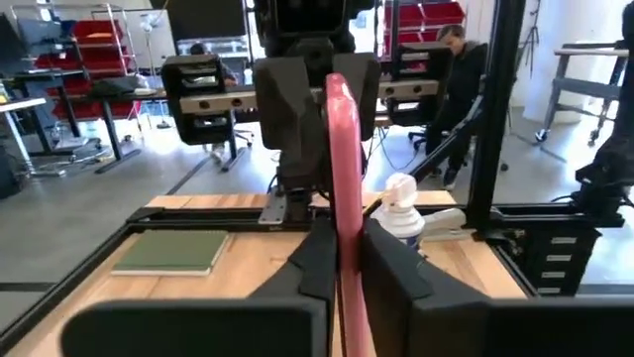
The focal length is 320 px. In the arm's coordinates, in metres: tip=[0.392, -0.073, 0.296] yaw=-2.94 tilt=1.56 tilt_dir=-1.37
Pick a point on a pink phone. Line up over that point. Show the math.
Pink phone: at (342, 188)
Spot straight below the gripper: (349, 237)
Gap right in the picture ≈ -0.002 m
Gap up in the picture ≈ -0.007 m (measured parallel to the ground, though from here the point appears above the landing spot)
Picture right, in the arm's axes = (cos(yaw), sin(yaw)) = (cos(-2.94), sin(-2.94)) = (-0.980, -0.200)
Picture up, in the arm's axes = (-sin(yaw), cos(yaw)) = (0.200, -0.980)
Move = gap right · picture right + gap up · picture up = -0.002 · (-0.980, -0.200) + (-0.007) · (0.200, -0.980) = (0.001, 0.007) m
Target = tip + move = (0.392, -0.073) + (0.001, 0.007) = (0.393, -0.066) m
Distance to move = √(0.001² + 0.007²) = 0.007 m
Already lined up (within 0.02 m)? 0.007 < 0.02, so yes
